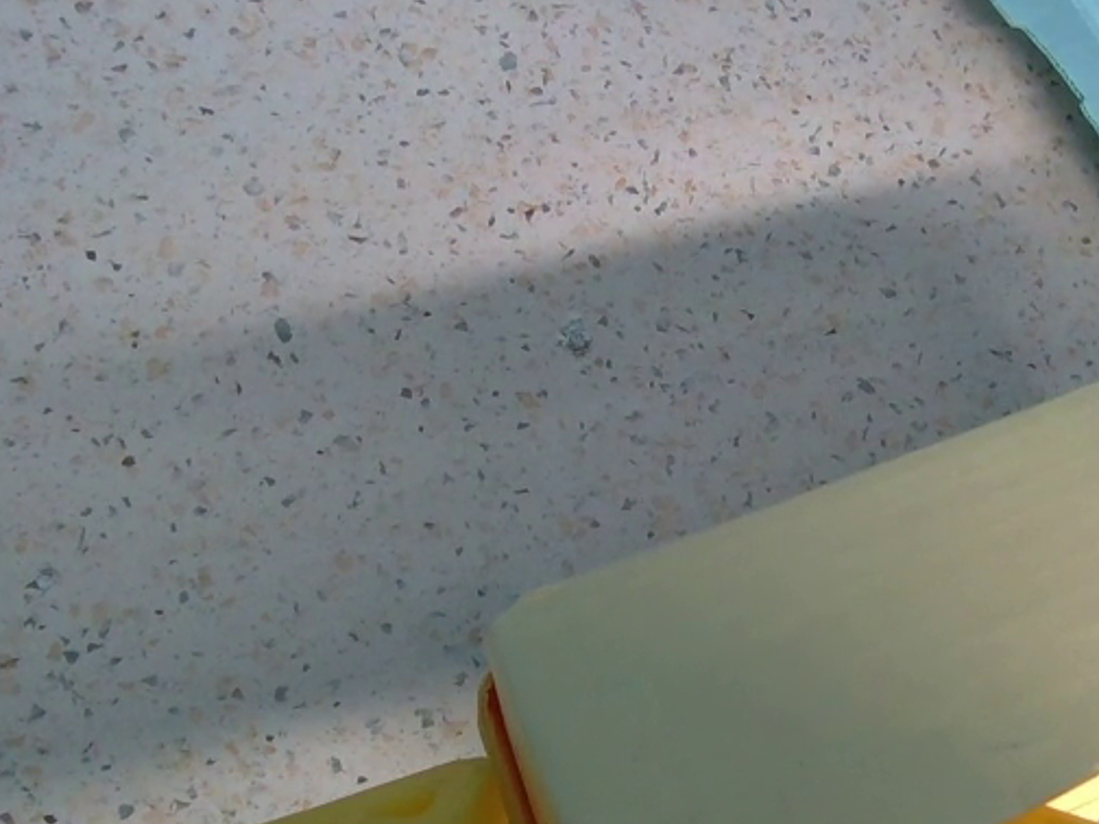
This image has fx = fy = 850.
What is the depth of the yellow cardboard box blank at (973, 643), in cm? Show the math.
Real size ≈ 4.0 cm
Opposite edges: (903, 457), (1034, 806)
Size in the image = √((1034 − 903)² + (806 − 457)²) = 373 px
Depth = focal length × real size ÷ size in the image = 850 × 4.0 ÷ 373 = 9.1 cm
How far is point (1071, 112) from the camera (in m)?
0.239
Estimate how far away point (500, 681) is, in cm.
8.4
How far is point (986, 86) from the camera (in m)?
0.234
